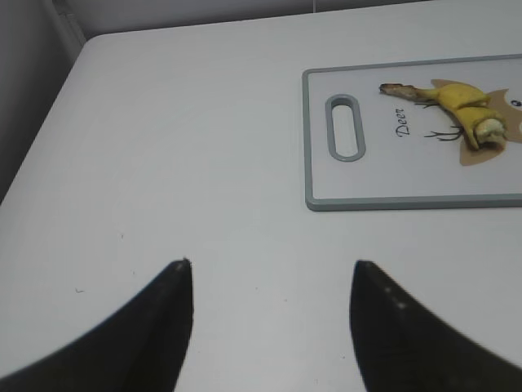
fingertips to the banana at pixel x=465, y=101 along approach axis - 34.7 cm
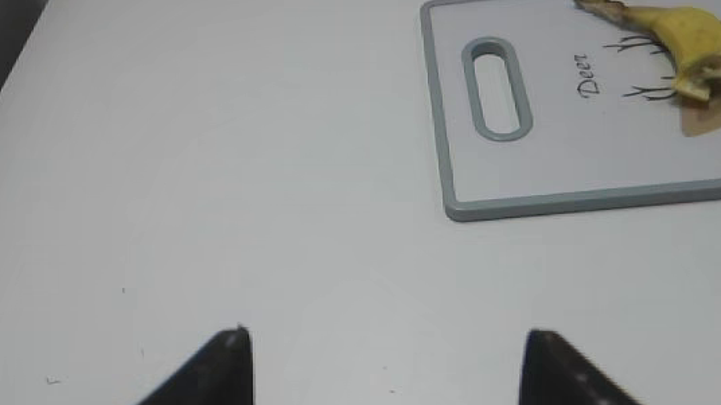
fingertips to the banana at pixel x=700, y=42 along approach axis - 35.6 cm
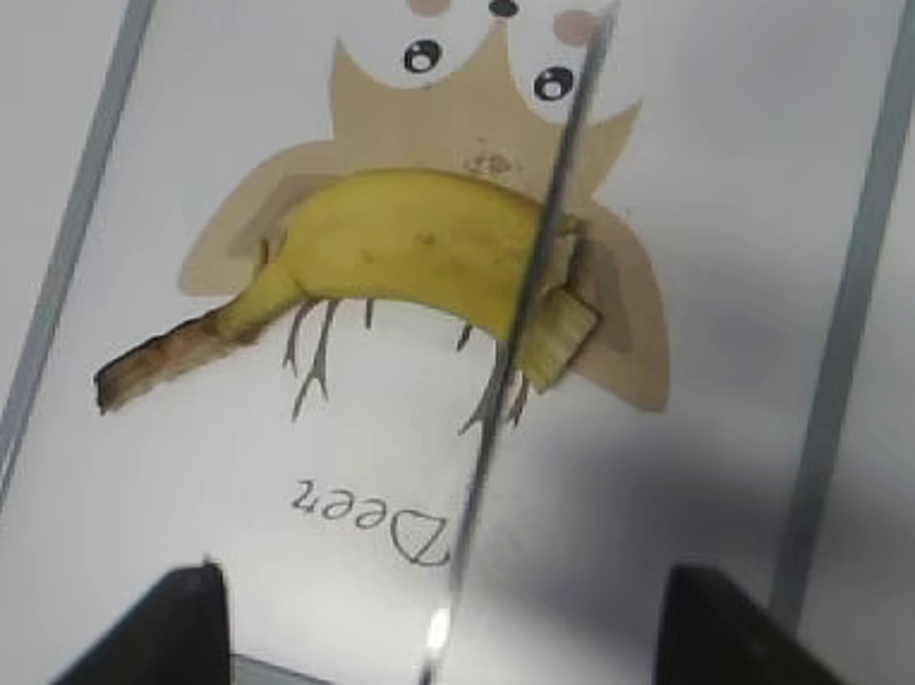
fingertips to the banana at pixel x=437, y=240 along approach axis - 18.6 cm
